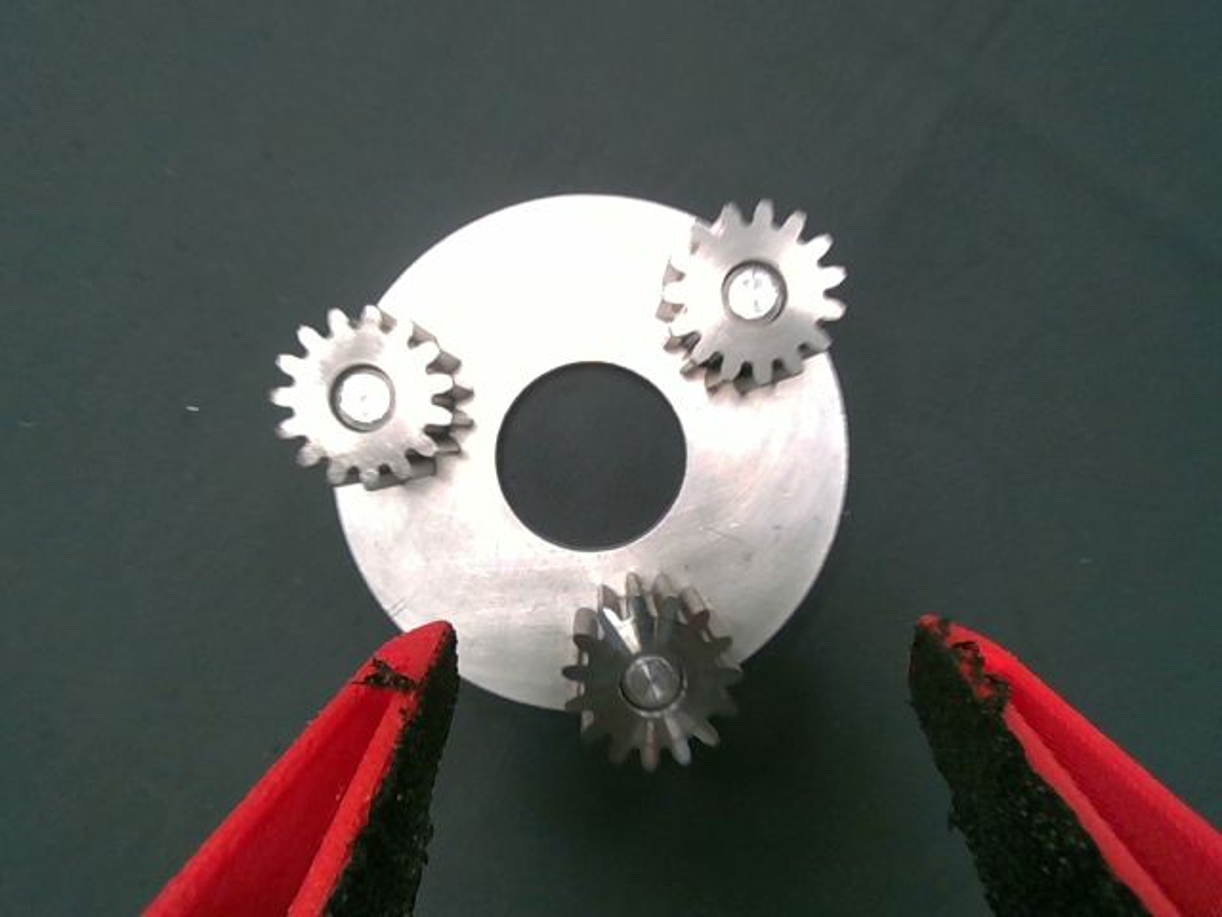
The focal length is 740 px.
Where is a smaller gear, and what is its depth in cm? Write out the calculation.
Location: (749, 304)
Opposite edges: (752, 216), (752, 383)
Size in the image = 383 - 216 = 167 px
True size: about 3.8 cm
Depth = focal length * true size / size in the image = 740 * 3.8 / 167 = 16.8 cm
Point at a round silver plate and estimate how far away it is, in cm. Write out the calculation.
Location: (541, 287)
Opposite edges: (338, 510), (834, 377)
Size in the image = sqrt((834 - 338)^2 + (510 - 377)^2) = 514 px
True size: about 12.6 cm
Depth = focal length * true size / size in the image = 740 * 12.6 / 514 = 18.1 cm
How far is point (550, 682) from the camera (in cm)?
18.2
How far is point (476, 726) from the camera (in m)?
0.184
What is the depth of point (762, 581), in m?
0.184
